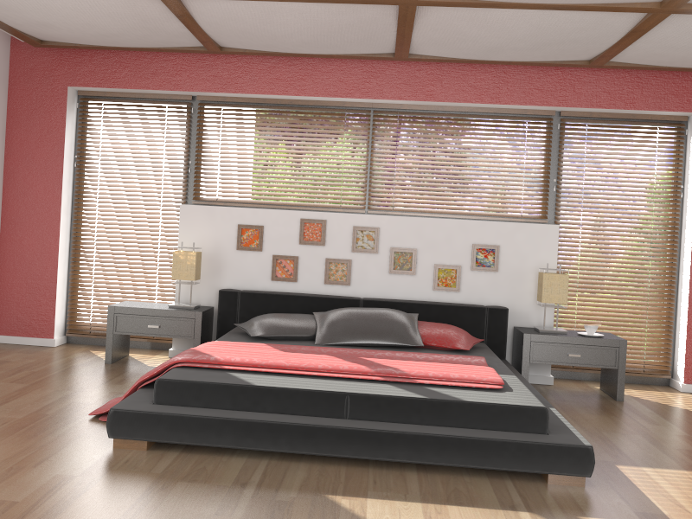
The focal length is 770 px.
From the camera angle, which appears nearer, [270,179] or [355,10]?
[355,10]

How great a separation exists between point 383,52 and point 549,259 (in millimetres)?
1981

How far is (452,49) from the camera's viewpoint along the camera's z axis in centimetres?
524

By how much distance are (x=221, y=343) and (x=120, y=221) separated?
217cm

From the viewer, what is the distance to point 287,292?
19.0 feet

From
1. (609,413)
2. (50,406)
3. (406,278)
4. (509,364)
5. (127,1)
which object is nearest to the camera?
(50,406)

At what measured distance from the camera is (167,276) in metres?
6.26

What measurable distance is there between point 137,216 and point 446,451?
3729 mm

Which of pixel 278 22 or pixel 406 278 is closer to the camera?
pixel 278 22

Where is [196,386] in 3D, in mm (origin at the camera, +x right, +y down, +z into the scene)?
(-710, 602, 3645)

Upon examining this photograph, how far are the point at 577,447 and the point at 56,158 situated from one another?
15.0 ft

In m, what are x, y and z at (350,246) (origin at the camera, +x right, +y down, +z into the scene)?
(0.04, -0.10, 5.89)

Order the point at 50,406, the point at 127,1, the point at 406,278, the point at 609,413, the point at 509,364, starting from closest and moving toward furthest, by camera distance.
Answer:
the point at 50,406 → the point at 127,1 → the point at 609,413 → the point at 509,364 → the point at 406,278

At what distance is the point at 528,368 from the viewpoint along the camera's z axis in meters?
5.42

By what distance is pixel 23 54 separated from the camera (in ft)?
19.8

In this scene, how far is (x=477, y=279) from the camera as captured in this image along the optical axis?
19.2 feet

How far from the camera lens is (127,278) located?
627 centimetres

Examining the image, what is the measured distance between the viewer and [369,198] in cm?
615

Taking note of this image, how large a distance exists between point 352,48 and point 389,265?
5.40ft

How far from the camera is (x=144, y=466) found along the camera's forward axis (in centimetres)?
331

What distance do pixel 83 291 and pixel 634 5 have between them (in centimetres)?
457

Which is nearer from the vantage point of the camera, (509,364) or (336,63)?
(509,364)

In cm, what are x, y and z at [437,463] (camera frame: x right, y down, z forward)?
(40, 90, 346)
